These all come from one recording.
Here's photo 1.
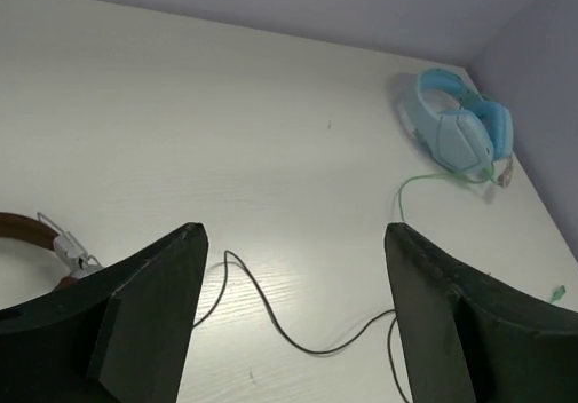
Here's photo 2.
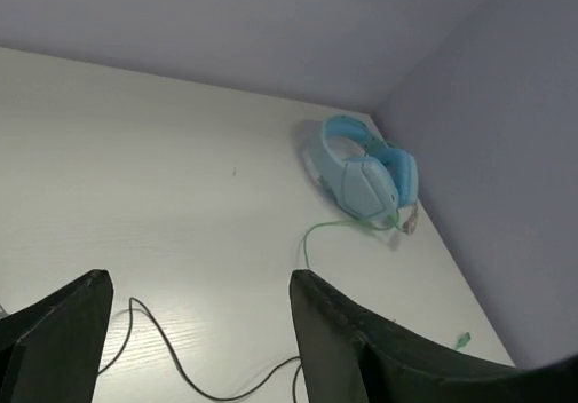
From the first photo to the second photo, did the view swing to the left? No
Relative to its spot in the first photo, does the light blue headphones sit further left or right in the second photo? Left
